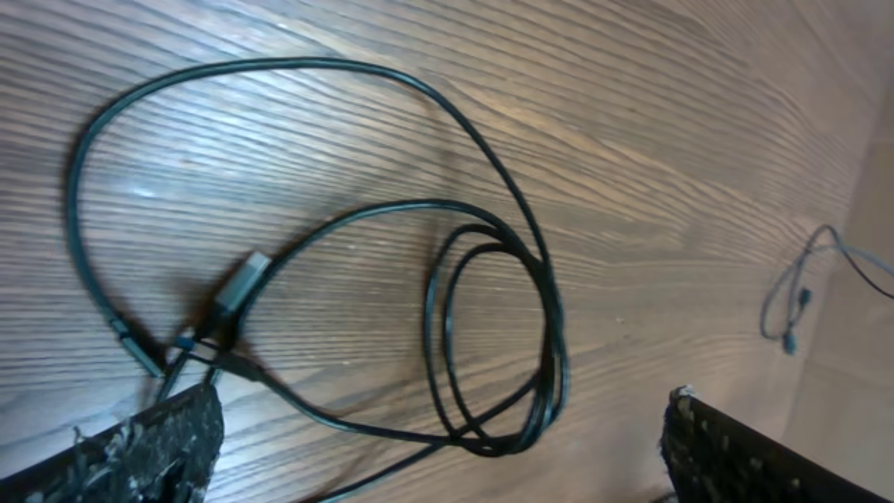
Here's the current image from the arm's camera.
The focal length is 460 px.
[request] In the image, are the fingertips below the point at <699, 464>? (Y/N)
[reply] N
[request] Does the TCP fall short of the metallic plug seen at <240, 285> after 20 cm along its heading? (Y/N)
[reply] N
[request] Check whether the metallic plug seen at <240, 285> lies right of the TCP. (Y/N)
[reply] N
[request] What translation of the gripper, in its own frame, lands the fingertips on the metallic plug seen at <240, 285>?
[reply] 9.1 cm left, 2.9 cm down, 10.3 cm forward
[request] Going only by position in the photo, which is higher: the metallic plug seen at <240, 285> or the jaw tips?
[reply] the metallic plug seen at <240, 285>
